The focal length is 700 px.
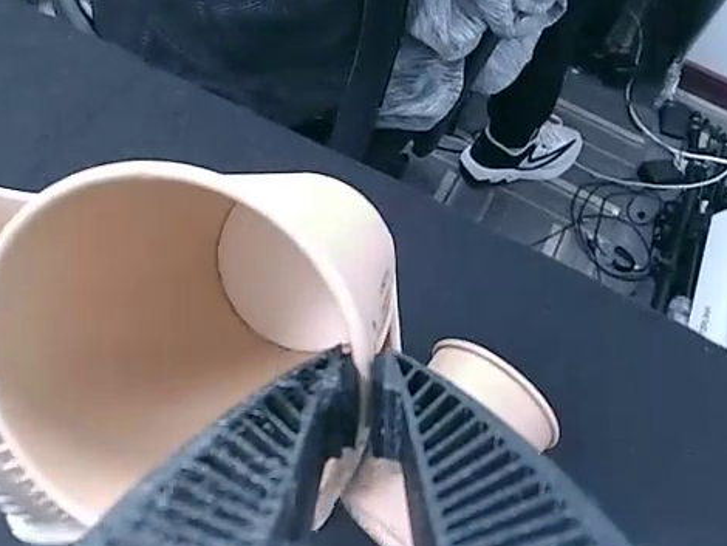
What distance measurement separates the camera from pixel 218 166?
0.446 metres

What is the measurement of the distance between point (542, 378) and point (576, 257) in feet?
3.652

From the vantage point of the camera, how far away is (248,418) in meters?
0.110

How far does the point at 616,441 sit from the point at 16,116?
402 mm

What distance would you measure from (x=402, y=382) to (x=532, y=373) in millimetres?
289

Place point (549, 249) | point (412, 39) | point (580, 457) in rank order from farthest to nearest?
1. point (549, 249)
2. point (412, 39)
3. point (580, 457)

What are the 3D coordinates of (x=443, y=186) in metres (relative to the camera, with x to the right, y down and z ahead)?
(0.170, -0.186, 1.491)

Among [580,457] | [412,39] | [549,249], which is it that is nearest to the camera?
[580,457]

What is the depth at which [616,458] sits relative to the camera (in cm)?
37.6

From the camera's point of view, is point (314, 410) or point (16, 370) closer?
point (314, 410)

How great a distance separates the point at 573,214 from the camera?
1509mm

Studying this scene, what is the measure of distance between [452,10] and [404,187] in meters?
0.320

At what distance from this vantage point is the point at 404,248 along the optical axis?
0.426m

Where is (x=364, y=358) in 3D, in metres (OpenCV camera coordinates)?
(0.000, 0.016, 0.134)

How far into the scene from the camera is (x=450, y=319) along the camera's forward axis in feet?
1.331

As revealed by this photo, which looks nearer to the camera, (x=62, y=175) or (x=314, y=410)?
(x=314, y=410)

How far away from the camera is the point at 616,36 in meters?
1.678

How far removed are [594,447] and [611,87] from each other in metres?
1.567

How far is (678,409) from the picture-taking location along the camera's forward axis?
0.395 meters

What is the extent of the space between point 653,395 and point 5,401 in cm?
34.9

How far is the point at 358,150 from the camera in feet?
2.711

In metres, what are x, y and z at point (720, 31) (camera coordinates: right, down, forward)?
(0.806, -0.546, 1.536)

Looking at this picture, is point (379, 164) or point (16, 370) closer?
point (16, 370)
